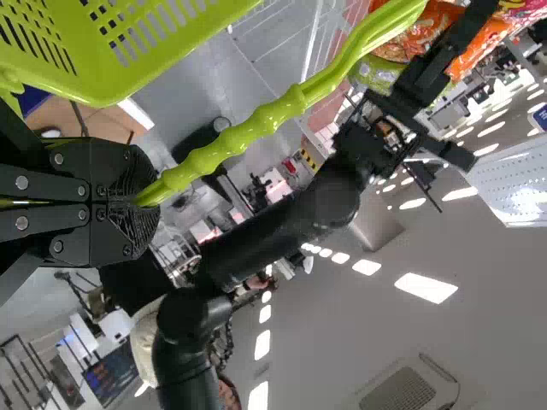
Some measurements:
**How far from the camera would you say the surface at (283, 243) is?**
45.4 centimeters

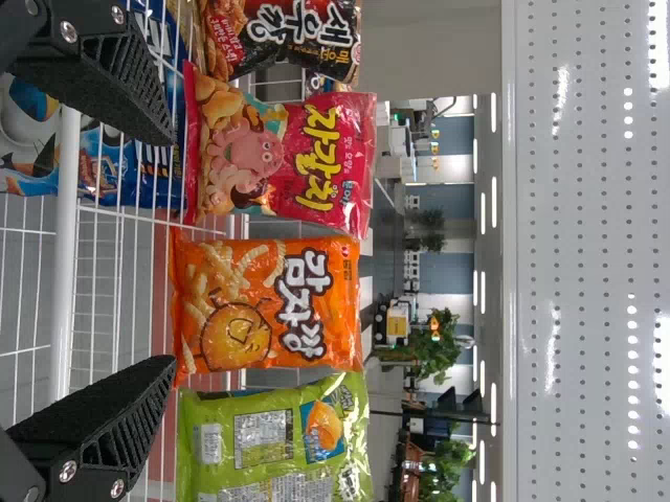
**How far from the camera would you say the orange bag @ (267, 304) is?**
43.8 centimeters

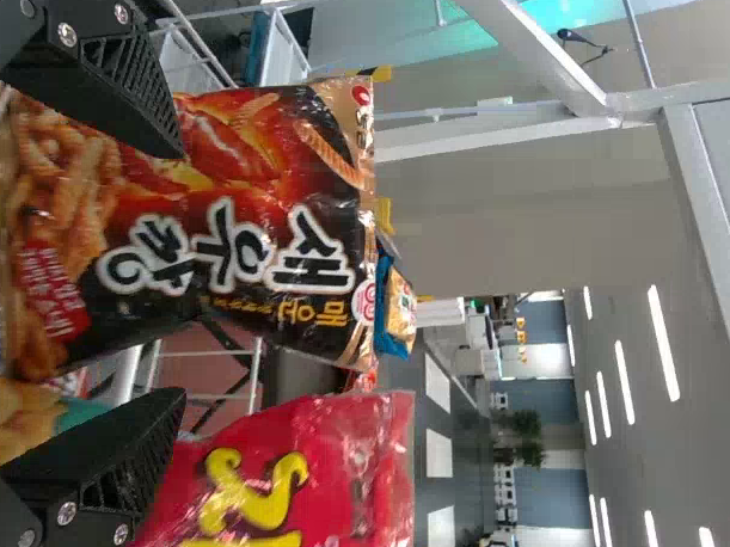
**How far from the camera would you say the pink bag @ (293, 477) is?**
19.4 centimeters

